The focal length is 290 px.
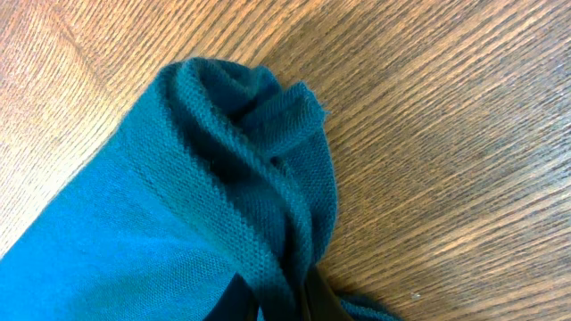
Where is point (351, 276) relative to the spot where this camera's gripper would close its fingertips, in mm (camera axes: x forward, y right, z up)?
(9, 25, -7)

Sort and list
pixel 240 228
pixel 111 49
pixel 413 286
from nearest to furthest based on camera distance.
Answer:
pixel 240 228 < pixel 413 286 < pixel 111 49

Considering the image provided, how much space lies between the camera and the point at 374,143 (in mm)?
93

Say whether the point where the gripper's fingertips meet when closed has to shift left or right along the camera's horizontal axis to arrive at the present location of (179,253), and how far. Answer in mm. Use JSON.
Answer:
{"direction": "left", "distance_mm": 40}

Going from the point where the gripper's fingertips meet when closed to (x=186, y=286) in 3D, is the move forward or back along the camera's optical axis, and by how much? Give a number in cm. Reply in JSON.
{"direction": "forward", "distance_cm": 2.2}

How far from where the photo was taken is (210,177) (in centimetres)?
7.4

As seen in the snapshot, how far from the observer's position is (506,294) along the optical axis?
8.8cm

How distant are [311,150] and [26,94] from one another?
15.2cm

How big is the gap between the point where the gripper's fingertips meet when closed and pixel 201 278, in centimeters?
3.8

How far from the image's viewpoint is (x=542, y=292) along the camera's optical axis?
0.278 feet

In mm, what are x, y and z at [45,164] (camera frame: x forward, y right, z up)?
(149, -124, -3)

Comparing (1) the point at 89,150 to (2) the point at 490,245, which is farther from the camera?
(1) the point at 89,150

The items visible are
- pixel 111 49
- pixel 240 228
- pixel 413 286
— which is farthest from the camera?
pixel 111 49

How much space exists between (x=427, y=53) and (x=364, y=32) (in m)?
0.02

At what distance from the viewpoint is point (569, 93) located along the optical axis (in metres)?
0.07

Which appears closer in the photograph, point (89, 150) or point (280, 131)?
point (280, 131)

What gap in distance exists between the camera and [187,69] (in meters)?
0.08

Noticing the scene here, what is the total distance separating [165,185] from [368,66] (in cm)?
6.9

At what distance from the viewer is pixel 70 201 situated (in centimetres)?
12.8

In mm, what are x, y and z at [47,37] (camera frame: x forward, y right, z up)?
(133, -109, 56)

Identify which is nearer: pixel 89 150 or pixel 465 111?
pixel 465 111

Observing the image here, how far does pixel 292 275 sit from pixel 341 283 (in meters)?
0.04

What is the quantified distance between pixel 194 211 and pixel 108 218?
6.6 centimetres

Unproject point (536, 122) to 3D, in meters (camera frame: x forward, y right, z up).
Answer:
(0.078, 0.069, 0.010)

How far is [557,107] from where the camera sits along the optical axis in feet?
0.25

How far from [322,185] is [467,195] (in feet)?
0.14

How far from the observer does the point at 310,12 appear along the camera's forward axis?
0.303ft
